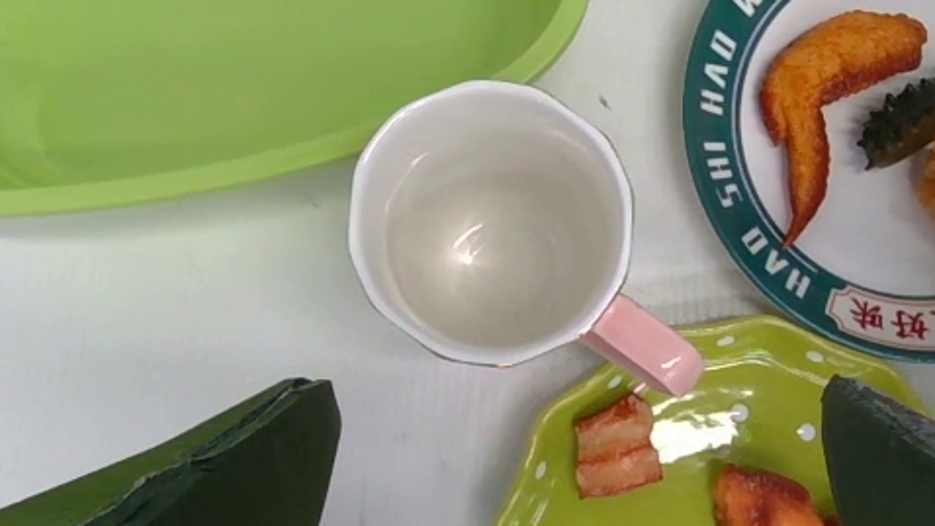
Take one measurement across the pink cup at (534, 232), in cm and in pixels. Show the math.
Real size ~ 7.7 cm
Edge pixels: (515, 362), (555, 99)
Size in pixels = sqrt((555 - 515)**2 + (362 - 99)**2) = 266 px
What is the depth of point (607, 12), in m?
0.37
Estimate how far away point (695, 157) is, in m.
0.34
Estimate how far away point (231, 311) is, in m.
0.35
